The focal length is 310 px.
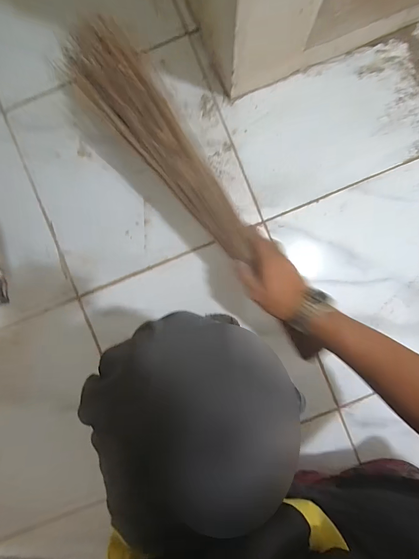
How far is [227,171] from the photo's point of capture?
0.616 meters

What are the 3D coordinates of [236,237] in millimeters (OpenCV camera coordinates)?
(42, -64, 469)

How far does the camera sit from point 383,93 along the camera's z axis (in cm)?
60.4

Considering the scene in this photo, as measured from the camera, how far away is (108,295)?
611mm

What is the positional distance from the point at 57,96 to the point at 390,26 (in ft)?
2.151

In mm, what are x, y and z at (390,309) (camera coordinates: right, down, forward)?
(361, 60, 615)

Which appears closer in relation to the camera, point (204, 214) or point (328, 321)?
point (328, 321)

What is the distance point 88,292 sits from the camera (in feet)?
2.060

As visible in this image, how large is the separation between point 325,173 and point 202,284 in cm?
32.7

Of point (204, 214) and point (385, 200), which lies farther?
point (385, 200)

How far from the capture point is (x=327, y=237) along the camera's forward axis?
61.9cm

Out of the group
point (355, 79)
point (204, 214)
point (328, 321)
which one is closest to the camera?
point (328, 321)

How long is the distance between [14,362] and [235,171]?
0.594 m

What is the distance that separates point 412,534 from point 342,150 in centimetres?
59.7

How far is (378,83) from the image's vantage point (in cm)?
60.4

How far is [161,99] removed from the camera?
0.454 m

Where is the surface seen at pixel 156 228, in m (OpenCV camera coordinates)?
(-0.107, -0.103, 0.623)

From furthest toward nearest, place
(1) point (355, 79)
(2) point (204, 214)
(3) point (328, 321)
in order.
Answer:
(1) point (355, 79), (2) point (204, 214), (3) point (328, 321)

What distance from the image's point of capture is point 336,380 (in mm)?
617

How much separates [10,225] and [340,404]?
0.754 meters

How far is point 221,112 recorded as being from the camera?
616mm

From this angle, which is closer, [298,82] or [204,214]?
[204,214]

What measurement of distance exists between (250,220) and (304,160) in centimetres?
15.8
